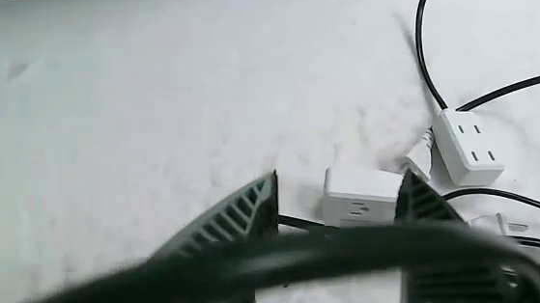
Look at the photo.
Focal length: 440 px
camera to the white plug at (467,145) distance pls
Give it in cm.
28.4 cm.
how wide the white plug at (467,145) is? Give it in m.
0.034 m.
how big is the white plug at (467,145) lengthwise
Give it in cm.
5.7 cm.
